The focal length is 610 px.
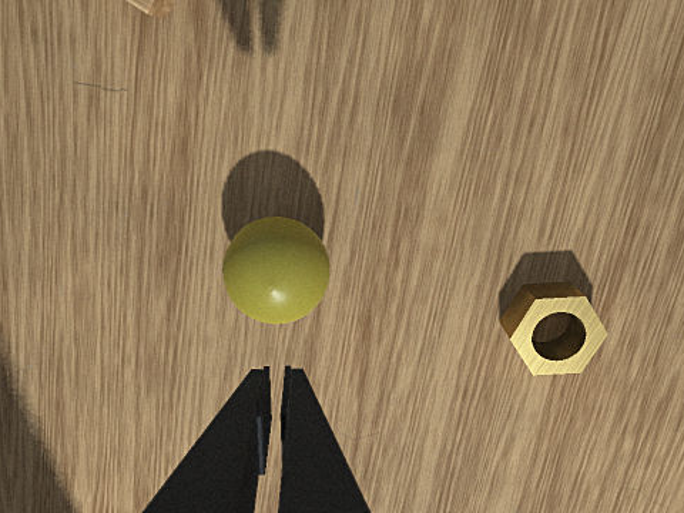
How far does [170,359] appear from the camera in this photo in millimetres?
258

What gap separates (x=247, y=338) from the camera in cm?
25.5

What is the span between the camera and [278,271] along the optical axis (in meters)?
0.20

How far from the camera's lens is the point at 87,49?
220 mm

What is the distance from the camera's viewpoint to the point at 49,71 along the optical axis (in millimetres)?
222

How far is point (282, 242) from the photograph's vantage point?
8.18 inches

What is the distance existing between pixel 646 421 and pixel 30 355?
0.877ft

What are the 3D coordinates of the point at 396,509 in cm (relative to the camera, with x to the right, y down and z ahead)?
(2.5, 11.7, 28.1)

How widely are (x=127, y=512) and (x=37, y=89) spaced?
0.19 meters

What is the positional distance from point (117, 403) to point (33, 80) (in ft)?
0.45

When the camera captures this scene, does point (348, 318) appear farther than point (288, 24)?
Yes

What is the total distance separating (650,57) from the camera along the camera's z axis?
0.22 meters

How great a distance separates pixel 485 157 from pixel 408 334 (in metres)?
0.08

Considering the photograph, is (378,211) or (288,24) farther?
(378,211)

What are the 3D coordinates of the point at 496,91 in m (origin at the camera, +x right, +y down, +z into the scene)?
(0.057, -0.061, 0.226)

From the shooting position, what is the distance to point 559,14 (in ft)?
0.72
